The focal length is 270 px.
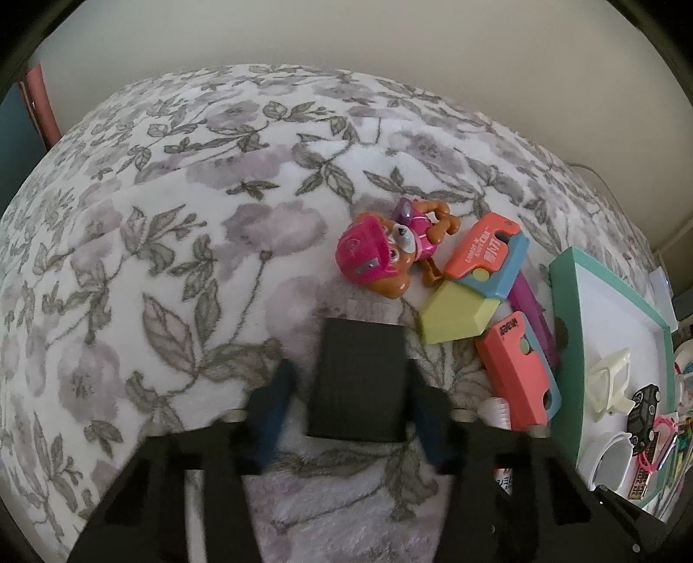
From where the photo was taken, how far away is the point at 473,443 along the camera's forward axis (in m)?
0.06

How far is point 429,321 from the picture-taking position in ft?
0.44

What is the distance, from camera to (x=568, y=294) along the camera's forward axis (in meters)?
0.14

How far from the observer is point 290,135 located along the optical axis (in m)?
0.20

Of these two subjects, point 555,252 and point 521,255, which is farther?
point 555,252

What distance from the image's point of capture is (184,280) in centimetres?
13.8

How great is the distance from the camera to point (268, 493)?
0.10 meters

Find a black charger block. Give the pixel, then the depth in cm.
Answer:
[360, 381], 10.2 cm

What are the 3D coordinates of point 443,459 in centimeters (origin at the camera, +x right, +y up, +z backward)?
(2.9, -4.7, -6.4)

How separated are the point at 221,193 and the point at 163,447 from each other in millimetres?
167

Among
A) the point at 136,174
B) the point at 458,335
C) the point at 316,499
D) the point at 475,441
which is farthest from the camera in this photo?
the point at 136,174

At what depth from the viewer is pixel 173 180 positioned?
0.16m

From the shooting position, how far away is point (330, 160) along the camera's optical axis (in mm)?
185

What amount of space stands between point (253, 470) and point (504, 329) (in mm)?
134

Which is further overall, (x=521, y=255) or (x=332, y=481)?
(x=521, y=255)

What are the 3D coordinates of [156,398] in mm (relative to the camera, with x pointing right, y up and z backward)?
(-101, -54, -109)

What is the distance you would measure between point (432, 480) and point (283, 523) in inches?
3.09

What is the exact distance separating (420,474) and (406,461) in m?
0.01
